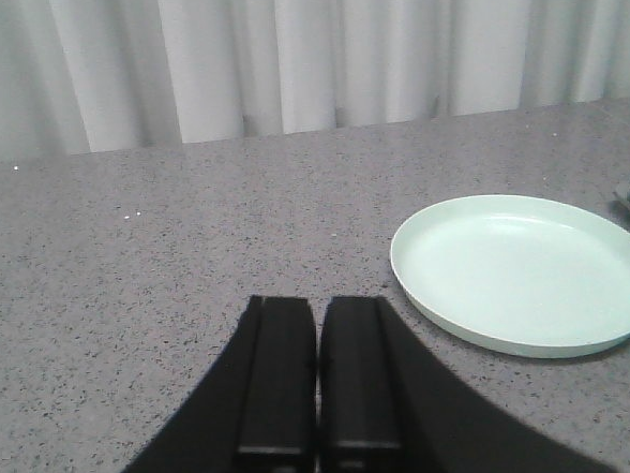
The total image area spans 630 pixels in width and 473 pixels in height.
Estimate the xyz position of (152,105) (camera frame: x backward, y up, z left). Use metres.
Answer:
(-0.680, 0.170, 0.211)

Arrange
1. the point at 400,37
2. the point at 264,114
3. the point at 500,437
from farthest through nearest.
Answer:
the point at 264,114
the point at 400,37
the point at 500,437

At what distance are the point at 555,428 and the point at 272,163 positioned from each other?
0.405 m

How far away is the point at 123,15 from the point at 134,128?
0.441 feet

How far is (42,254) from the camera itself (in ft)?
1.535

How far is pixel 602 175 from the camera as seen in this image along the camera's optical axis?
52.2 cm

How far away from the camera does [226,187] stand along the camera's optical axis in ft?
1.821

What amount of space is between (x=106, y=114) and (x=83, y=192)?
130mm

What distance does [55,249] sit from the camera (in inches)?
18.64

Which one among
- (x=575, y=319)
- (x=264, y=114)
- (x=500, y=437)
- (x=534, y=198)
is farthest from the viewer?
(x=264, y=114)

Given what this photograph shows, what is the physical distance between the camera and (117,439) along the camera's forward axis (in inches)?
11.83

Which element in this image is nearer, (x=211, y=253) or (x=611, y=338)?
(x=611, y=338)

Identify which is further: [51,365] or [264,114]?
[264,114]

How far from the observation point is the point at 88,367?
348mm

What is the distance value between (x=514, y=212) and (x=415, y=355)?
1.300 feet

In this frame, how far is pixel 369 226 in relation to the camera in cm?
47.0

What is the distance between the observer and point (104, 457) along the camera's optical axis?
29.1cm

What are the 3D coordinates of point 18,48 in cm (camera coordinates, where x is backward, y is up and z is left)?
(-62.6, 22.4, 35.3)

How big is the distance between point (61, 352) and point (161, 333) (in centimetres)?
6.5

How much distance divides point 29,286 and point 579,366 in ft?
1.324

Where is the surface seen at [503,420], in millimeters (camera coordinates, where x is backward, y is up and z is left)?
(-72, -25, -25)

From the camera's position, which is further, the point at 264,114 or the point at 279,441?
the point at 264,114

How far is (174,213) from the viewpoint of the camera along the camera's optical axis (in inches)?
20.22
